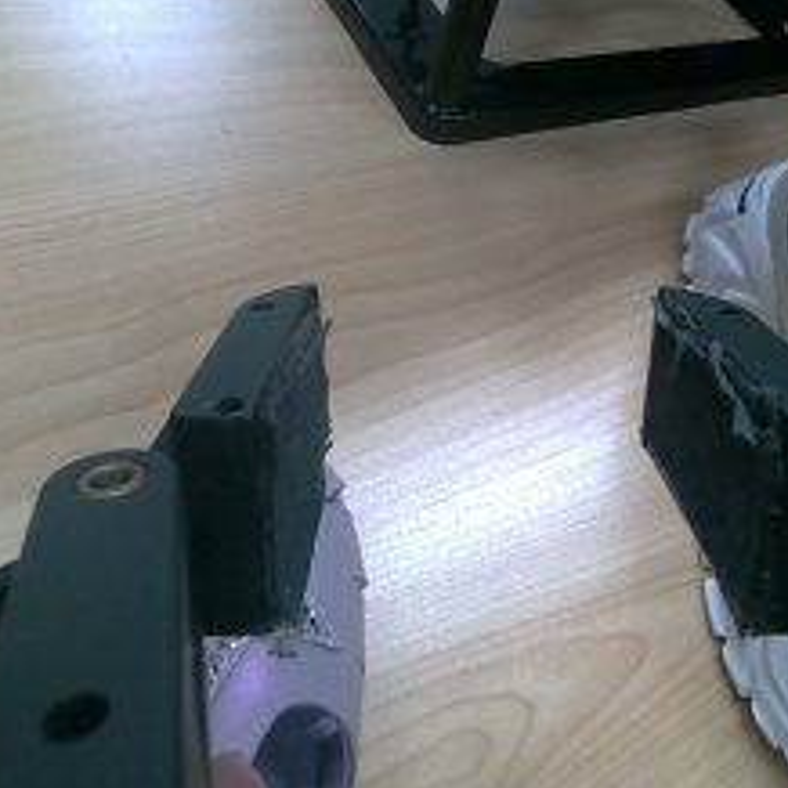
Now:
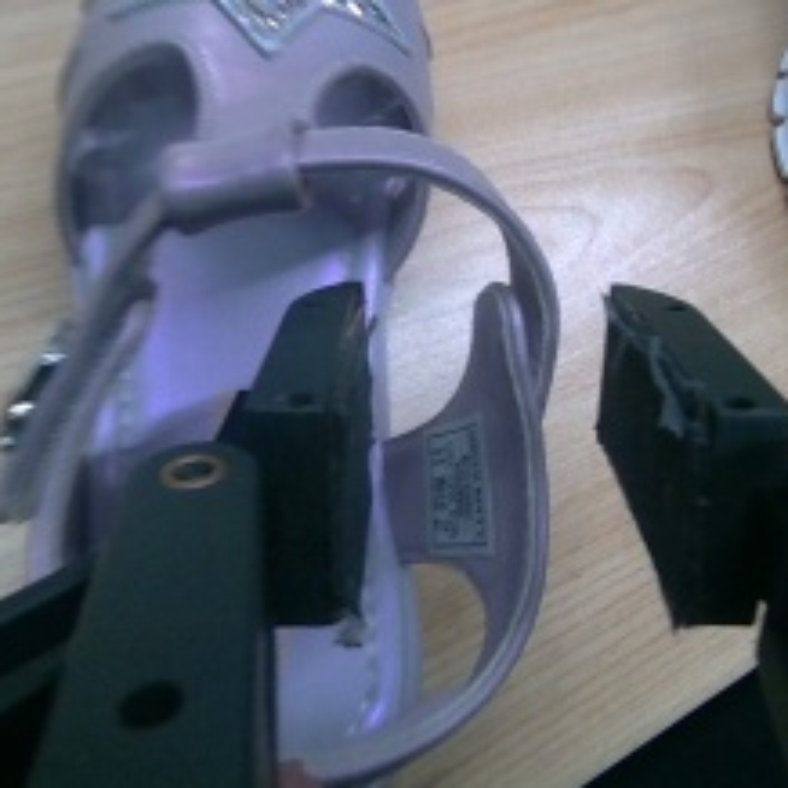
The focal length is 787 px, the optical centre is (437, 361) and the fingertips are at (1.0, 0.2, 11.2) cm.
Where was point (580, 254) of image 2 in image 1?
[515, 750]
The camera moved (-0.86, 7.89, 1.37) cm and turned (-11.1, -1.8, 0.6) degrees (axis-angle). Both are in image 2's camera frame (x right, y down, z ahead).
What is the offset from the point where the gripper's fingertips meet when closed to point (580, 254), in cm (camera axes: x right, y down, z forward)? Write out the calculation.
Match in image 1: (515, 750)
Lens distortion: small
With the camera's turn undone = (515, 750) rotated by (11.1, 1.8, -0.6) degrees = (537, 575)
Shift in y = 575 - 254 = 321 px
Pixels from centre = 575 - 361 = 214 px
Depth = (focal length * move down - pixels from centre * move ahead) / shift = (787 * 7.89 - 214 * 1.37) / 321 = (6209.43 - 293.18) / 321 = 5916.25 / 321 = 18.4 cm
Right of the camera = (x - centre x) * depth / focal length = (580 - 437) * 18.4 / 787 = 3.3 cm
Down from the camera = (y - centre y) * depth / focal length = (254 - 361) * 18.4 / 787 = -2.5 cm
From the fingertips = (right, down, depth) - fingertips = (3.3, -2.5, 18.4) - (1.0, 0.2, 11.2) = (2.3, -2.7, 7.2) cm
Would the fingertips close on that exact spot? no
